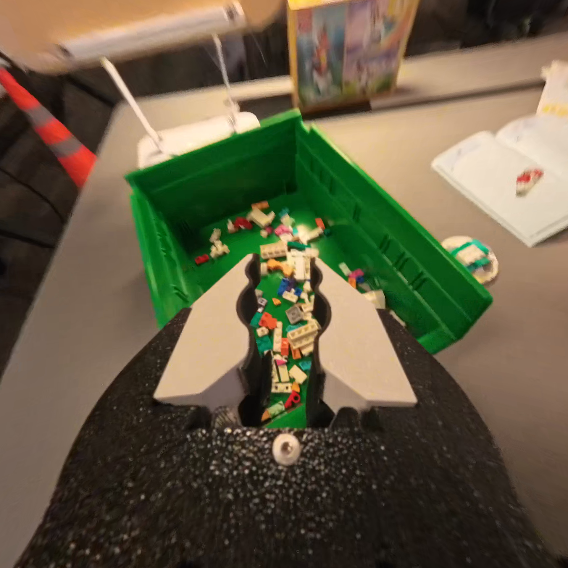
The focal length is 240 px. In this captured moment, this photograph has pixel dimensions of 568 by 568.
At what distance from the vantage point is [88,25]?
0.263 meters

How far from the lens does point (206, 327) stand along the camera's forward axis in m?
0.085

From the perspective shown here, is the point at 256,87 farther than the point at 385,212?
Yes

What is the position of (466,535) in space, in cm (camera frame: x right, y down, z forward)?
(3.0, 4.1, 3.9)

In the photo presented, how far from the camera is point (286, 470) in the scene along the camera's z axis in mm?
47

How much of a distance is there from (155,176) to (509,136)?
19.85 inches

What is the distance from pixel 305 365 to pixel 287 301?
0.074 m

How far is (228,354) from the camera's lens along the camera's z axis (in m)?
0.075

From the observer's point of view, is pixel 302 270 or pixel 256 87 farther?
pixel 256 87

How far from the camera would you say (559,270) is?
0.269 meters

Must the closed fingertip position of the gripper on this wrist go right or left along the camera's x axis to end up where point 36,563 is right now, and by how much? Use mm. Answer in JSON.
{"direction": "left", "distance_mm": 41}

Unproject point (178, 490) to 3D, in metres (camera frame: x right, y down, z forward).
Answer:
(-0.019, 0.038, 0.044)

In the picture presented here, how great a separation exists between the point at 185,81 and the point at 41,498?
9.521 ft

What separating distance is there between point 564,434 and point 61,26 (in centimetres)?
63.4

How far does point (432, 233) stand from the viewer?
0.308m

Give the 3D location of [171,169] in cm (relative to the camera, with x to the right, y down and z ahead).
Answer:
(-12.6, -12.7, 26.6)

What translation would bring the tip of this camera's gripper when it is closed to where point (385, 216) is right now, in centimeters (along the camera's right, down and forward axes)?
(9.2, -4.6, 6.4)

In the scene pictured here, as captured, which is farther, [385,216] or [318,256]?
[318,256]

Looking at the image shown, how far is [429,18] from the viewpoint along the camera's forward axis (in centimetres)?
231.0

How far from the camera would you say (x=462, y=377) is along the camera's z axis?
0.754ft

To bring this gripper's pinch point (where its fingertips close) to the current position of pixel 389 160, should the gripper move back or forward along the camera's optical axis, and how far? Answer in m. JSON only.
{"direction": "forward", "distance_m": 0.225}

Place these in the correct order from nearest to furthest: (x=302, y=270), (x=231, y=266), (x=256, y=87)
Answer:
1. (x=302, y=270)
2. (x=231, y=266)
3. (x=256, y=87)

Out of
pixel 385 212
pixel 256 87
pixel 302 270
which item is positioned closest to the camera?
pixel 385 212

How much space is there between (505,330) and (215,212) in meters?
0.367

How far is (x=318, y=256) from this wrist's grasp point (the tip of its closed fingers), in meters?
0.158

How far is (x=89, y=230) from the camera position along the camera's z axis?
0.360 m

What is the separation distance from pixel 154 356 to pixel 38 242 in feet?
4.616
